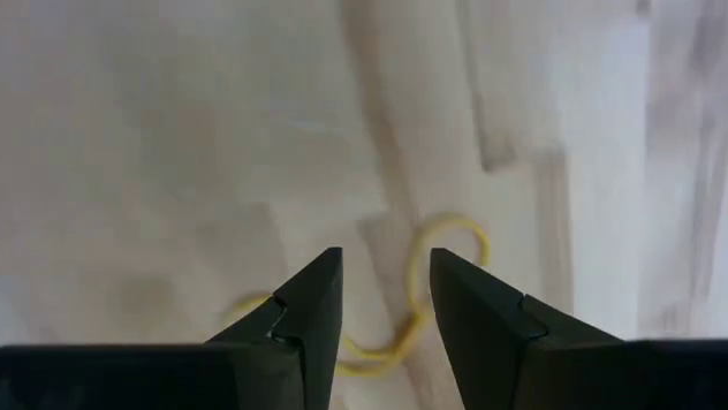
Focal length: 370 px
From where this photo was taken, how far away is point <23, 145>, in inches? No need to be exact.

4 in

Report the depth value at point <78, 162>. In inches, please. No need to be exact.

5 in

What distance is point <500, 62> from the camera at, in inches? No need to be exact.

6 in

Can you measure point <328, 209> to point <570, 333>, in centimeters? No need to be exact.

10 cm

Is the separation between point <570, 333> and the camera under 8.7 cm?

yep

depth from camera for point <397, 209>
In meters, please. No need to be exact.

0.15 m

